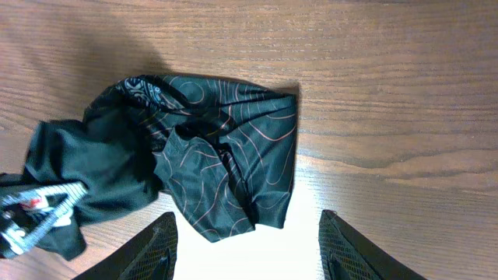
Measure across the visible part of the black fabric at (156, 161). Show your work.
Real size ≈ 28.8 cm
Edge pixels: (22, 177), (295, 145)
Apparent size = √((295 − 22)² + (177 − 145)²) = 275 px
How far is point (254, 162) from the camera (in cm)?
31.1
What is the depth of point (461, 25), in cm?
24.5
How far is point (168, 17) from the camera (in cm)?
31.8
